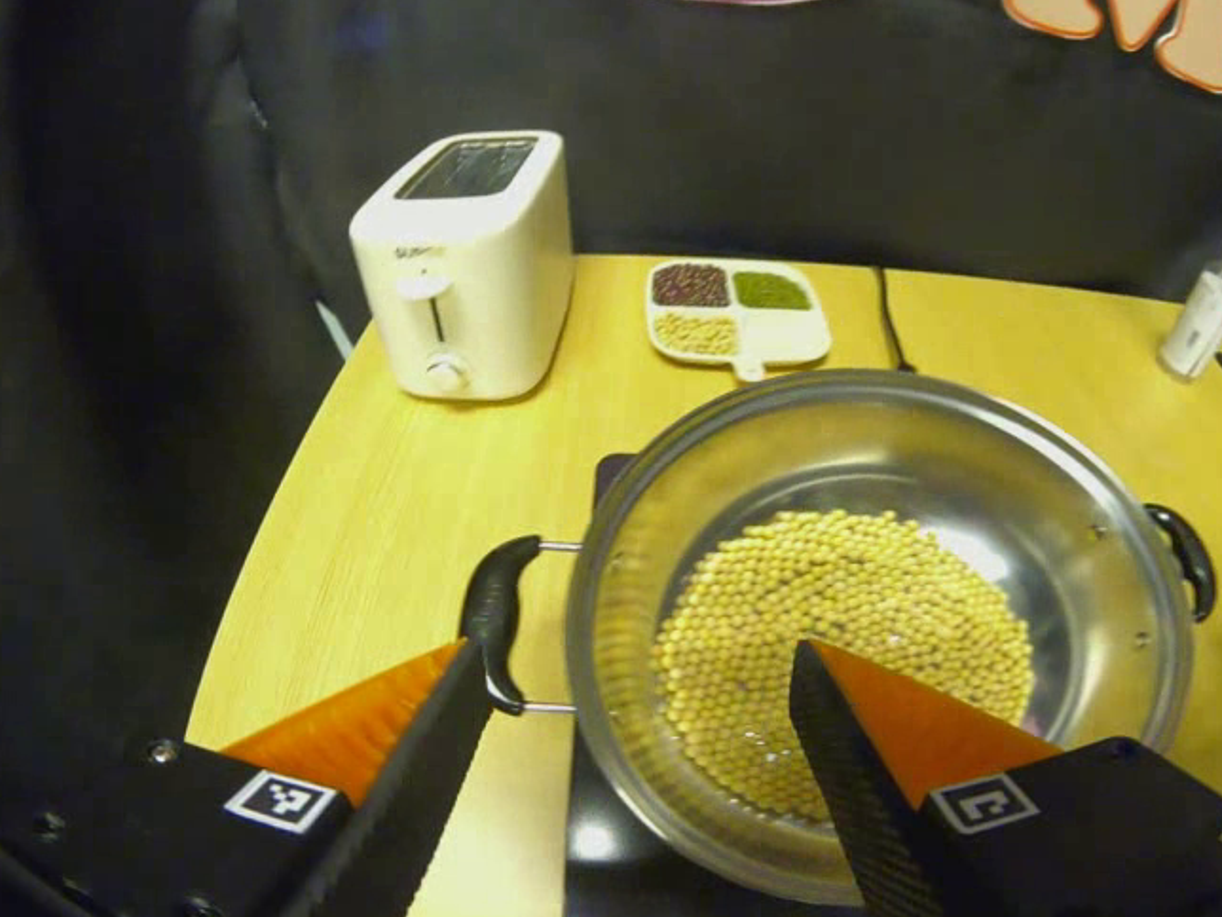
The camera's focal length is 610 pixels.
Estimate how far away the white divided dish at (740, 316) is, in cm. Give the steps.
Physical span ≈ 15.7 cm
Edges: (648, 320), (826, 320)
Span in pixels = 826 − 648 = 178 px
Distance = focal length × physical span ÷ span in pixels = 610 × 15.7 ÷ 178 = 53.8 cm
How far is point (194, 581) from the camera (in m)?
0.499
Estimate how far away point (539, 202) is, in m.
0.392
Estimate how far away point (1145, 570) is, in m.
0.203
